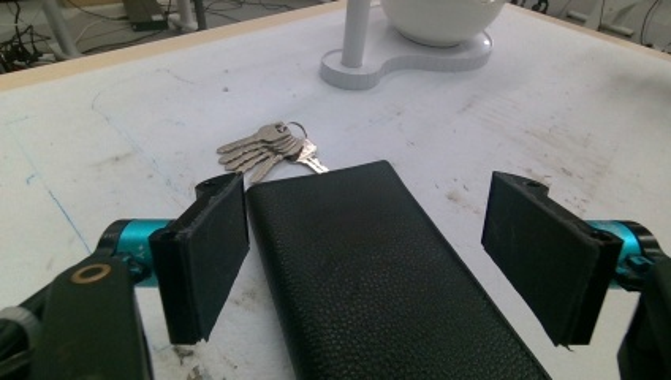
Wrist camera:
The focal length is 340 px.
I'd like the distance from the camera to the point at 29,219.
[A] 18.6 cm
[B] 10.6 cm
A

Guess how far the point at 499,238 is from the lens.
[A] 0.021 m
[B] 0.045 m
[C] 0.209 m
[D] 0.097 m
D

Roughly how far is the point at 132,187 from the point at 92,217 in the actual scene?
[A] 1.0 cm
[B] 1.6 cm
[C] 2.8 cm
C

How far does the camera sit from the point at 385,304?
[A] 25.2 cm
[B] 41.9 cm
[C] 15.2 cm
C

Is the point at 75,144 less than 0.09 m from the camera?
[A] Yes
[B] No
B

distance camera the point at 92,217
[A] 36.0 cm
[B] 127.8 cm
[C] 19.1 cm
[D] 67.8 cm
C

